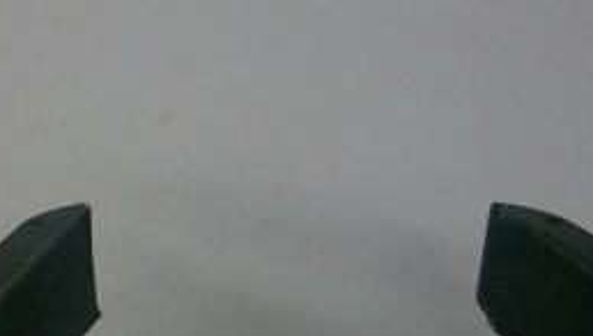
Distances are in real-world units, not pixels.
Q1. Please compute the straight-line distance between the spot at pixel (336, 242) and the spot at pixel (28, 104).
A1. Around 13 cm, point to point.

Q2. Is the spot at pixel (566, 26) farther from the camera than the spot at pixel (495, 199), or is it the other way around?
A2. Farther: the spot at pixel (566, 26)

Q3. How far from the camera would you say the spot at pixel (93, 169) is?
A3. Depth: 16 cm.

